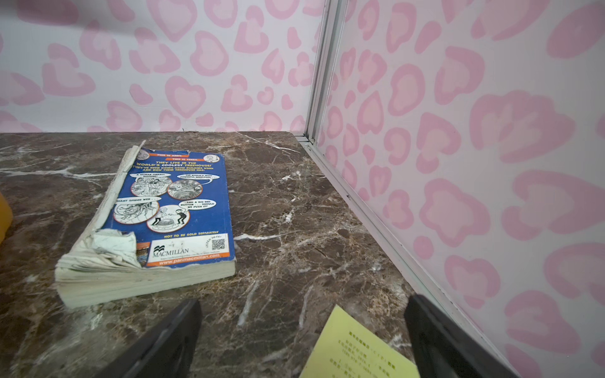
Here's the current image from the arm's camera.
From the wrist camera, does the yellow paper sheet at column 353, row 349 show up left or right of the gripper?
right
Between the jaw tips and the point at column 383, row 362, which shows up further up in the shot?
the jaw tips
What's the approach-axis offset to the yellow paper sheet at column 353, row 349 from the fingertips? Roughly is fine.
4 centimetres
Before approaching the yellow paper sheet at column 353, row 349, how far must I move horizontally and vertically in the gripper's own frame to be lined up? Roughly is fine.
right by 5 centimetres, down by 11 centimetres
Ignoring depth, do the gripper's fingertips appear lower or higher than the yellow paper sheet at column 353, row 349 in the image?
higher
